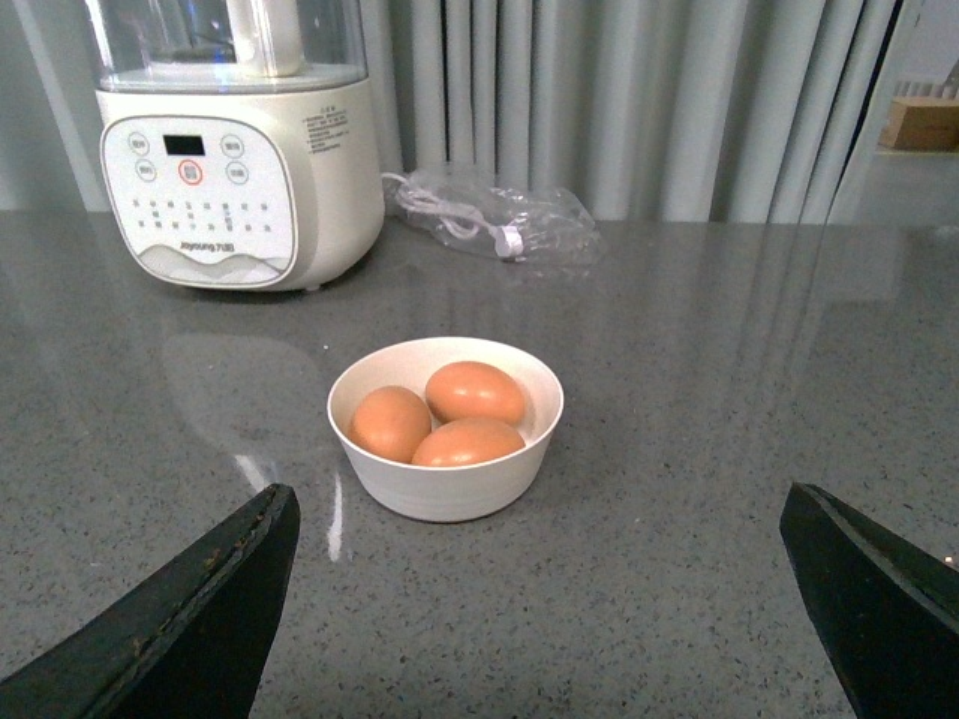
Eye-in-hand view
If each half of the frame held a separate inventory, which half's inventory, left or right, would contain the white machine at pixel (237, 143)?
Left
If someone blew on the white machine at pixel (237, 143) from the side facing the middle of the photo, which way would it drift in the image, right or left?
Left
